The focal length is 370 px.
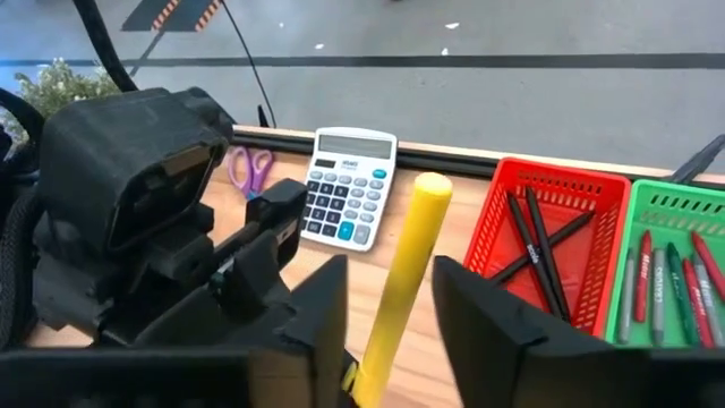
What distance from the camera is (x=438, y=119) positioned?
1533 millimetres

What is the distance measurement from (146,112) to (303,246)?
34.6cm

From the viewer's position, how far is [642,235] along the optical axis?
0.345 meters

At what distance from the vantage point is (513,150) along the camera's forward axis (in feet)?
4.458

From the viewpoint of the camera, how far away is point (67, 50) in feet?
9.045

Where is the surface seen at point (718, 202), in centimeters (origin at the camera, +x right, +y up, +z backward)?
(30.0, 0.4, -30.3)

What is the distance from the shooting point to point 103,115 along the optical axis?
0.123 m

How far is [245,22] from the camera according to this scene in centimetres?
239.9

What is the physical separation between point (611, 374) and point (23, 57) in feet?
13.631

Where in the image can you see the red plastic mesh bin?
(561, 173)

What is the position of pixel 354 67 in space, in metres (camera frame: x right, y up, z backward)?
(-0.028, 0.703, -1.850)

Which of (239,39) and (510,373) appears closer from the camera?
(510,373)

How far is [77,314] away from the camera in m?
0.139

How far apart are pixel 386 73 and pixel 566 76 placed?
2.528 ft

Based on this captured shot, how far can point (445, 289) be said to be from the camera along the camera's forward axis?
0.305ft

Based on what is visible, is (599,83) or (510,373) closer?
(510,373)

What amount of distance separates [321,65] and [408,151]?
5.415ft

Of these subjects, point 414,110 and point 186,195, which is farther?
point 414,110
